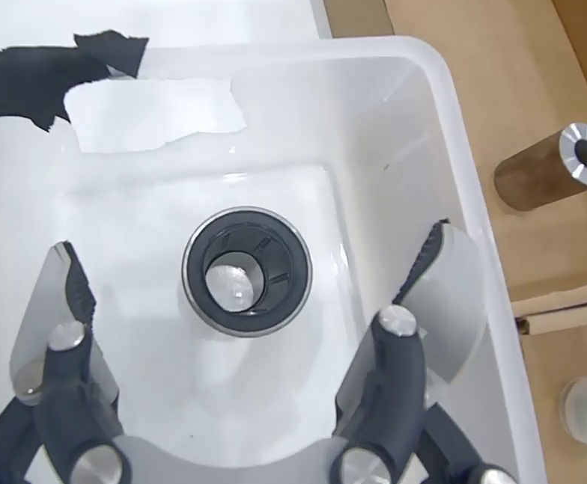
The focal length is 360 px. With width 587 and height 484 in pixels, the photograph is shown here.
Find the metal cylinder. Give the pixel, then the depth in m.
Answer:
(585, 155), 0.210 m

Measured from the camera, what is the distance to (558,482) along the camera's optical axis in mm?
223

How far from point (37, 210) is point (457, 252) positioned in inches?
8.27

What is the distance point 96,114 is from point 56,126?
1.9 cm

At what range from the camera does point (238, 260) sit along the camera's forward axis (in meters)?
0.196

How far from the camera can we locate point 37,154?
154 mm

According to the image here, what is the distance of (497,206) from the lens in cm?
24.8

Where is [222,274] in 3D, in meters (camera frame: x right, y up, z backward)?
(-0.042, -0.019, -0.198)

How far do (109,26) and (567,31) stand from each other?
1.155ft

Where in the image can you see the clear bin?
(448, 96)

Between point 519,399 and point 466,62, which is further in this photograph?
point 466,62

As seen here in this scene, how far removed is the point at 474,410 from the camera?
0.466ft

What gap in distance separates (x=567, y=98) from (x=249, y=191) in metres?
0.254

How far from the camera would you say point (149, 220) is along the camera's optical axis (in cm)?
20.0

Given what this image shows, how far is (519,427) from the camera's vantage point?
12.5 cm

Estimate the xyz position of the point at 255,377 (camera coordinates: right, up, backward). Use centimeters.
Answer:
(-2.3, -7.6, -19.8)

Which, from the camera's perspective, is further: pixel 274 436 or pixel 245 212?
pixel 274 436

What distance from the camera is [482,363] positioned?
135 millimetres

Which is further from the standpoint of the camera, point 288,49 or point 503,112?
point 503,112
